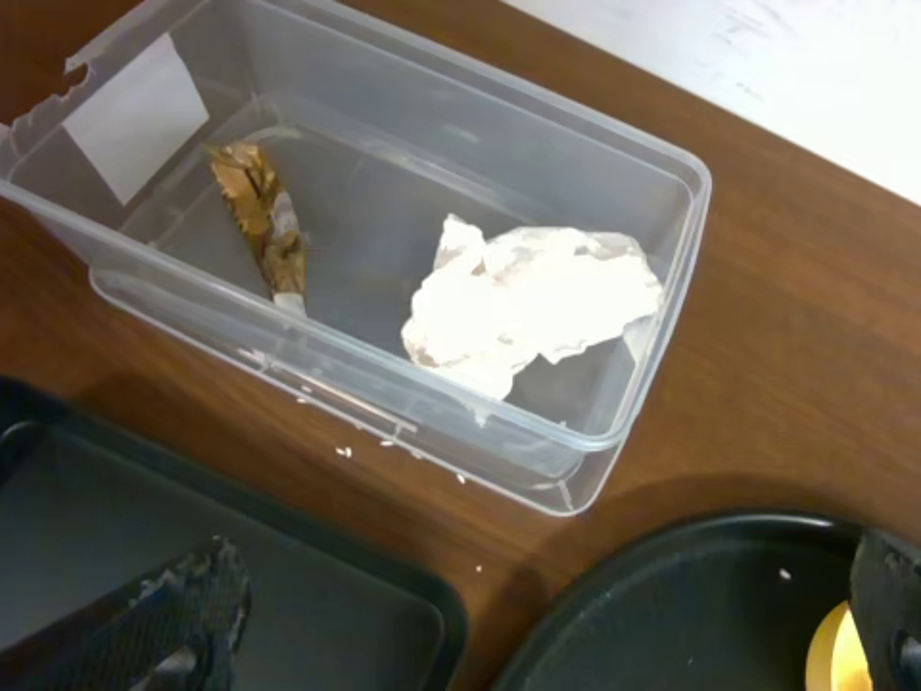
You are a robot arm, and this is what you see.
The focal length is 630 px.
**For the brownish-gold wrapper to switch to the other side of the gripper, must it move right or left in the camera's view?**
right

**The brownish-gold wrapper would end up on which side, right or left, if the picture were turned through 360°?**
left

